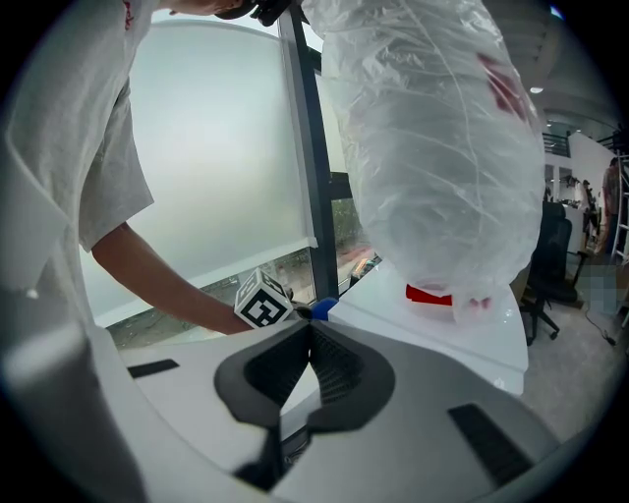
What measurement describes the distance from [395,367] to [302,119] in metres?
0.799

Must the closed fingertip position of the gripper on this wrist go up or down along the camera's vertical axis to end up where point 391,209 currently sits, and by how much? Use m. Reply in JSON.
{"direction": "up", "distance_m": 0.082}

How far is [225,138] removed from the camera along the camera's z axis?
17.74 inches

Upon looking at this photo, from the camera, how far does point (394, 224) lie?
3.96 inches

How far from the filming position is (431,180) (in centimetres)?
7.5

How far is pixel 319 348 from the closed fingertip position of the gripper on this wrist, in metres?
0.025

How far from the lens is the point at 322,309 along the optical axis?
29.4cm

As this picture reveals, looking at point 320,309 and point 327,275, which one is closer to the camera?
point 320,309

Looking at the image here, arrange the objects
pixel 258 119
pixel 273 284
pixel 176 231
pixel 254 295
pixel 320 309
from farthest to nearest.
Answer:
1. pixel 258 119
2. pixel 176 231
3. pixel 320 309
4. pixel 273 284
5. pixel 254 295

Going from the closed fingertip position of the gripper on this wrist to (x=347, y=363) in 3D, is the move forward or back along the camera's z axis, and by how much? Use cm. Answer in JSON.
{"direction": "back", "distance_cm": 4.0}

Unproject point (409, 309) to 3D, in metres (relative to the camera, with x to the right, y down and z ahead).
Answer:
(0.129, 0.083, 0.173)

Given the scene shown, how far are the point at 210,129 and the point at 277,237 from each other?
53.0cm

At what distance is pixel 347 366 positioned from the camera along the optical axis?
0.066 m

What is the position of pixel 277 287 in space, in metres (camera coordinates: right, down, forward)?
(-0.064, 0.067, 0.251)

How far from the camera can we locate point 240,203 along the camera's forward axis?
54.2 centimetres

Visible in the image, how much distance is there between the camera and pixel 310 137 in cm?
54.3

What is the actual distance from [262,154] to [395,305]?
2.275ft

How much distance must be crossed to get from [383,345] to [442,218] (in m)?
0.085

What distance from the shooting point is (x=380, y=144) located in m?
0.090

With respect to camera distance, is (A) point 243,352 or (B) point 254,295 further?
(B) point 254,295

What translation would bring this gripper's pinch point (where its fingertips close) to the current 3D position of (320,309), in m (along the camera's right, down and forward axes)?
(0.021, 0.074, 0.189)

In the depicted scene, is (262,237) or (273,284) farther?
(262,237)

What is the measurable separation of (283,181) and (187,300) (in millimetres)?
595

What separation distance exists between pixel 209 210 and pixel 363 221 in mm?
567

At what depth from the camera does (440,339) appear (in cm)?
12.3

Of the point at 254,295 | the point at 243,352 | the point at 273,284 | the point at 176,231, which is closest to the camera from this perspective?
the point at 243,352

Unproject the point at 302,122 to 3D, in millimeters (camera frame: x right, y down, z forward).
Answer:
(-54, -564, 540)
